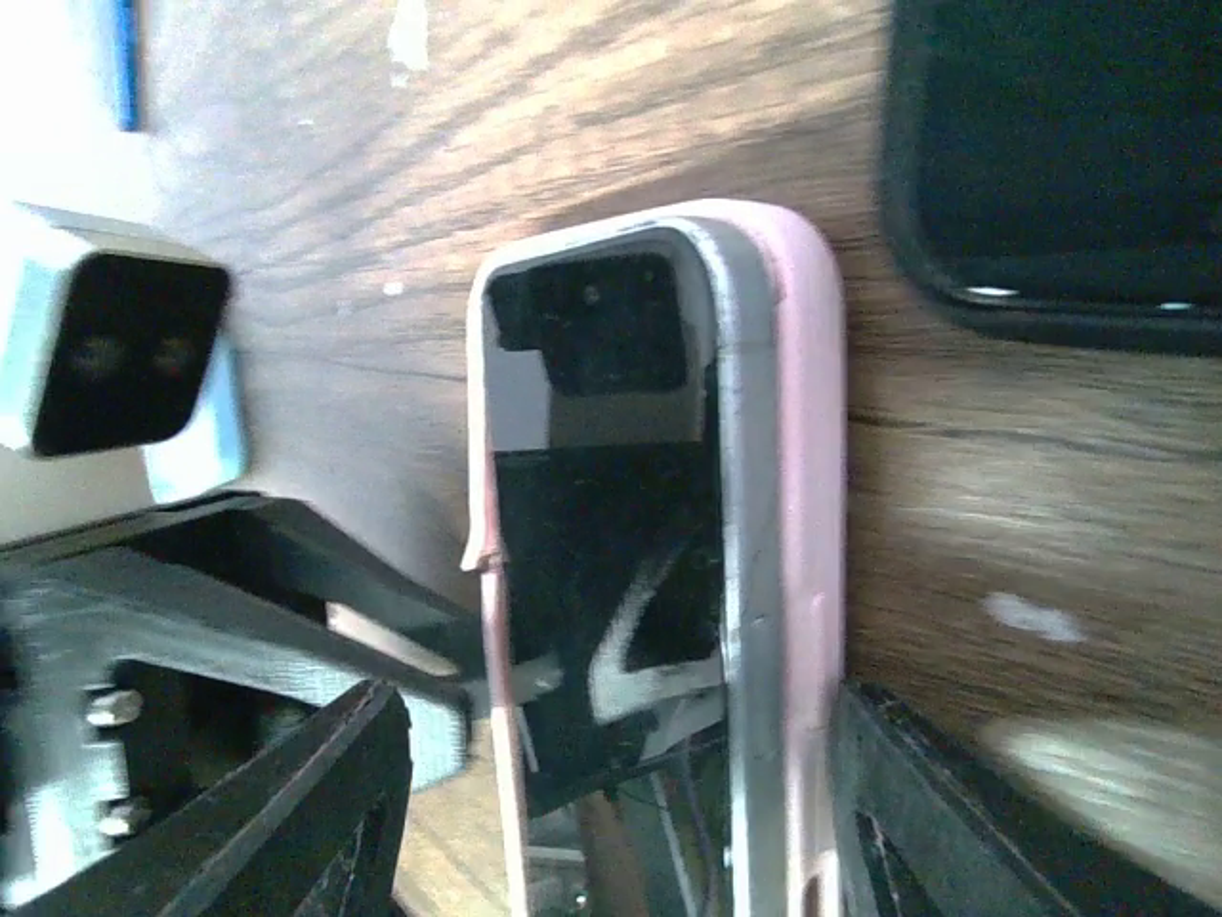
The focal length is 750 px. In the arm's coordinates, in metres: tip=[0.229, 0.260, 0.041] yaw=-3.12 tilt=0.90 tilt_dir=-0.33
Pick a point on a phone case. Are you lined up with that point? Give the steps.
Phone case: at (770, 268)
Where the gripper would land if it went straight down: (662, 708)
Error right in the image ≈ 0.013 m
Error up in the image ≈ 0.057 m
Image right, in the arm's axes = (cos(yaw), sin(yaw)) = (cos(-3.12), sin(-3.12)) = (-1.000, -0.022)
Image up, in the arm's axes = (-sin(yaw), cos(yaw)) = (0.022, -1.000)
Move = error right × image right + error up × image up = 0.013 × (-1.000, -0.022) + 0.057 × (0.022, -1.000) = (-0.012, -0.057) m
New position = tip + move = (0.229, 0.260) + (-0.012, -0.057) = (0.217, 0.203) m
Distance to move = √((-0.012)² + (-0.057)²) = 0.058 m
Lined up (within 0.02 m)? 0.058 ≥ 0.02, so no
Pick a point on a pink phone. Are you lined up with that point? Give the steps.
Pink phone: at (652, 339)
Where the gripper would land if it went straight down: (662, 708)
Error right in the image ≈ -0.001 m
Error up in the image ≈ 0.049 m
Image right, in the arm's axes = (cos(yaw), sin(yaw)) = (cos(-3.12), sin(-3.12)) = (-1.000, -0.022)
Image up, in the arm's axes = (-sin(yaw), cos(yaw)) = (0.022, -1.000)
Move = error right × image right + error up × image up = -0.001 × (-1.000, -0.022) + 0.049 × (0.022, -1.000) = (0.002, -0.049) m
New position = tip + move = (0.229, 0.260) + (0.002, -0.049) = (0.231, 0.211) m
Distance to move = √(0.002² + (-0.049)²) = 0.049 m
Lined up (within 0.02 m)? 0.049 ≥ 0.02, so no
